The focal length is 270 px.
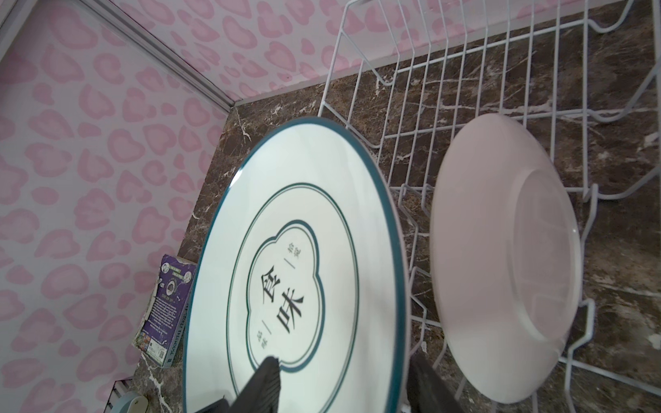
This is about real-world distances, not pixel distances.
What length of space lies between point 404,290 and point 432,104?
0.38 metres

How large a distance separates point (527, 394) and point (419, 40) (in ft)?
1.56

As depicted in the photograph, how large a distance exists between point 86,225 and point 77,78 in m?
0.29

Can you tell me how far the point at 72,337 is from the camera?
602mm

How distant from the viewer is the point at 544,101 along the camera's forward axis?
31.2 cm

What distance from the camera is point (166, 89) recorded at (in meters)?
0.72

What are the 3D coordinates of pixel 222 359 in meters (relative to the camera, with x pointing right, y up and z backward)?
(-0.075, -0.100, -0.188)

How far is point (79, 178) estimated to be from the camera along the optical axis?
0.60 meters

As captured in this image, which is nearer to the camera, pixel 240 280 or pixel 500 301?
pixel 500 301

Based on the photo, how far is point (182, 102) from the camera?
75.0 cm

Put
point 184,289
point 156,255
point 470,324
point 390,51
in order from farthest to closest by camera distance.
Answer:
point 156,255 > point 184,289 > point 390,51 > point 470,324

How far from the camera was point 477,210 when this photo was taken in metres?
0.17

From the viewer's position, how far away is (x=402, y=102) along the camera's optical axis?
0.44 m

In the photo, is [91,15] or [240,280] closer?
[240,280]

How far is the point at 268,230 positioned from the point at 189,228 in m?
0.62

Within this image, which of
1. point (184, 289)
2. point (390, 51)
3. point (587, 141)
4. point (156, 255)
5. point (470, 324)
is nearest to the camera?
point (470, 324)

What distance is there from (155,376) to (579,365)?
0.71 metres

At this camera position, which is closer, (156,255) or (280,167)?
(280,167)

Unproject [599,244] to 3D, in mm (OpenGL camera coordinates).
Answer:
(254, -34, -243)

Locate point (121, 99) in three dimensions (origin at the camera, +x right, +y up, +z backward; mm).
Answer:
(-478, 228, -650)

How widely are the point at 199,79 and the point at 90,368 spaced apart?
703 mm

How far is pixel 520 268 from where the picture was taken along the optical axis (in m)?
0.16

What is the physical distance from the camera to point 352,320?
0.11 metres
